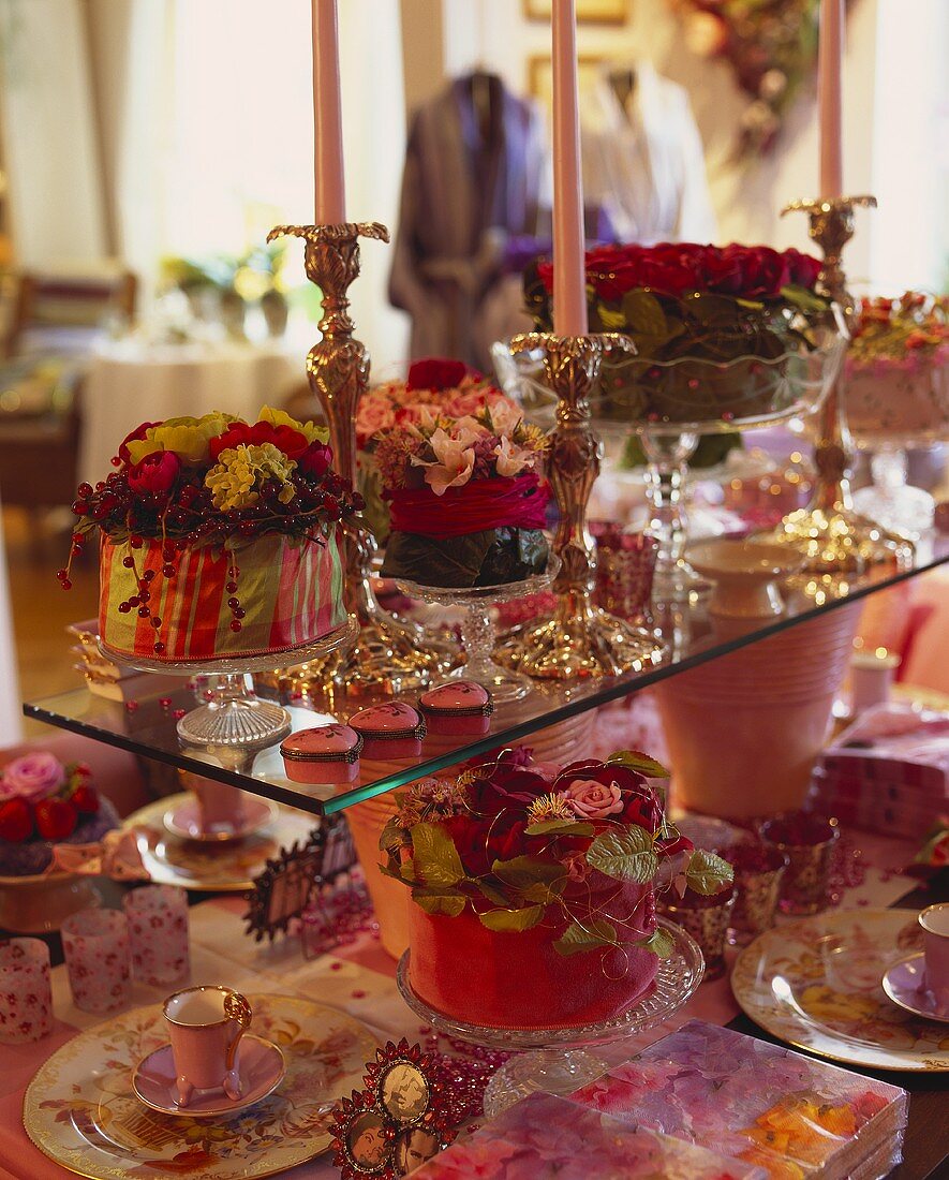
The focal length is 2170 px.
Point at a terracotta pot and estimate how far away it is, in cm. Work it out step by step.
Location: (757, 719)
Endpoints: (679, 806), (856, 603)
Size in pixels = √((856 − 679)² + (806 − 603)²) = 269 px
Actual size ≈ 28.5 cm
Depth = focal length × actual size / size in pixels = 2170 × 28.5 / 269 = 229.9 cm
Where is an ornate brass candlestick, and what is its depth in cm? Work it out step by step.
Location: (339, 399)
Endpoints: (324, 225), (374, 693)
Size in pixels = √((374 − 324)² + (693 − 225)²) = 471 px
Actual size ≈ 40.9 cm
Depth = focal length × actual size / size in pixels = 2170 × 40.9 / 471 = 188.4 cm
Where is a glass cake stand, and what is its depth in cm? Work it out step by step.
Location: (566, 1043)
Endpoints: (439, 1031), (700, 982)
Size in pixels = √((700 − 439)² + (1031 − 982)²) = 266 px
Actual size ≈ 21.4 cm
Depth = focal length × actual size / size in pixels = 2170 × 21.4 / 266 = 174.6 cm
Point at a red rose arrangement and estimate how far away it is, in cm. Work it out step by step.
Location: (543, 847)
Endpoints: (380, 842), (728, 866)
Size in pixels = √((728 − 380)² + (866 − 842)²) = 349 px
Actual size ≈ 27.0 cm
Depth = focal length × actual size / size in pixels = 2170 × 27.0 / 349 = 167.9 cm
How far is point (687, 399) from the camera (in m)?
2.021
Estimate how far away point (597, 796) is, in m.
1.686
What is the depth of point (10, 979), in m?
1.906
